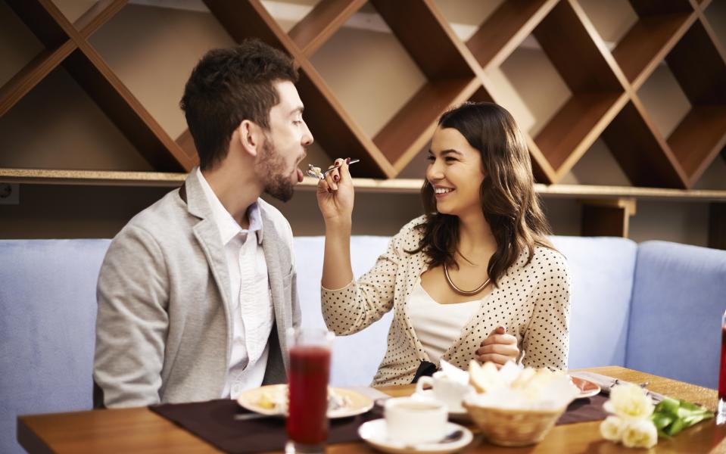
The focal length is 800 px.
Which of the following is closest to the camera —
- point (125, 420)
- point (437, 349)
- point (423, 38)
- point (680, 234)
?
point (125, 420)

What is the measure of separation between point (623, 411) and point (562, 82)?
2.29 metres

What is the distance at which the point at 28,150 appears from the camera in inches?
87.7

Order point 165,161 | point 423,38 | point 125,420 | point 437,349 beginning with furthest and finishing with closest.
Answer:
point 423,38 → point 165,161 → point 437,349 → point 125,420

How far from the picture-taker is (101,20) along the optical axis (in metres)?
2.06

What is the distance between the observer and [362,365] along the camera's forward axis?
92.3 inches

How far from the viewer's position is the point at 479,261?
1.93 meters

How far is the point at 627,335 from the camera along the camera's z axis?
2.81 m

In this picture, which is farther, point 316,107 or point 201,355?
point 316,107

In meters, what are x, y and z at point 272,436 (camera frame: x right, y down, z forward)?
(-0.12, 0.28, 1.08)

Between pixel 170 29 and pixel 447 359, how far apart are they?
4.33 ft

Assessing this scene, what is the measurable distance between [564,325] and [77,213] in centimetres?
141

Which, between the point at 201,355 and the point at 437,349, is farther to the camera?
the point at 437,349

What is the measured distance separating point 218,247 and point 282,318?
24 centimetres

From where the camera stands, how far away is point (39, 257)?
1.91 metres

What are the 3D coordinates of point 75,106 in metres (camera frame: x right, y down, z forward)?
(-0.82, -0.34, 2.29)

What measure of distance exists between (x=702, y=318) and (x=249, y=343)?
1577 mm

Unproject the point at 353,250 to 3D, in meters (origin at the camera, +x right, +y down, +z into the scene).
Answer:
(-0.03, 0.07, 2.38)

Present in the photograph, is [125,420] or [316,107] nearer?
[125,420]

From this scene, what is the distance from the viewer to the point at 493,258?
1887mm

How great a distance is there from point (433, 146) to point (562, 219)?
1.44m

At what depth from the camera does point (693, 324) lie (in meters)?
2.56

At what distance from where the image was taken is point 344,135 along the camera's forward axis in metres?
2.49
